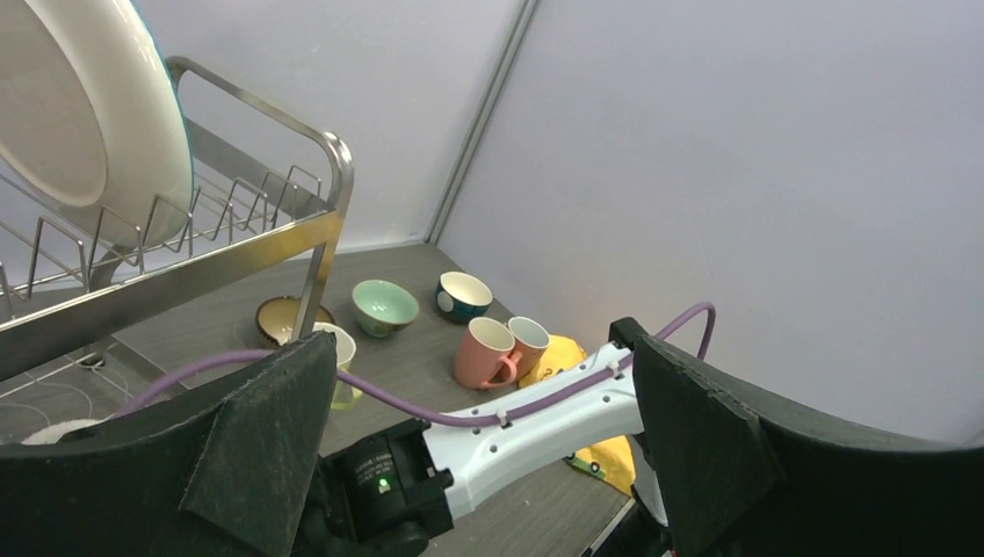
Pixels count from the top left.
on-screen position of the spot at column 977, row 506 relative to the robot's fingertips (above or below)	below
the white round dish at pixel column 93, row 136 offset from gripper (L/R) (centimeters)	21.3 to the left
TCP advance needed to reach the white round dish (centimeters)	15.0
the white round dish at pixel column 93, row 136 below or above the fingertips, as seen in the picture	above
